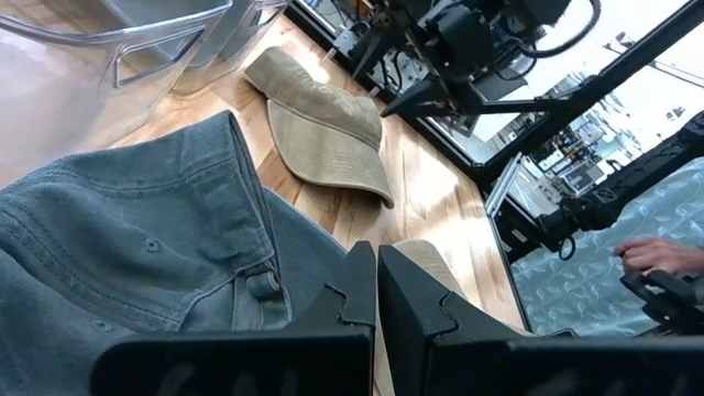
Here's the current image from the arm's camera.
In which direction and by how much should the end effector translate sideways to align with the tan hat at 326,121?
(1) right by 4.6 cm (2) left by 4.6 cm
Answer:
2
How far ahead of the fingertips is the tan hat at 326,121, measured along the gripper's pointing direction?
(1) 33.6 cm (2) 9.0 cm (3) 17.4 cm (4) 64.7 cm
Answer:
1
